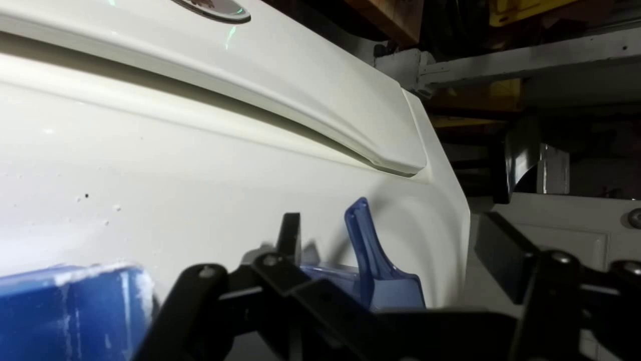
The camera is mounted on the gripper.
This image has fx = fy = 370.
farther one between the point at x=312, y=314 and the point at x=243, y=29:
the point at x=243, y=29
depth reading for the point at x=24, y=152:
0.13 metres
the point at x=317, y=125 camera distance:
0.26 metres
nearer item, the point at x=3, y=229 vs the point at x=378, y=23:
the point at x=3, y=229
the point at x=305, y=77 distance from lens:
0.28 metres
dist the point at x=243, y=29 to the point at x=305, y=77:
0.06 metres
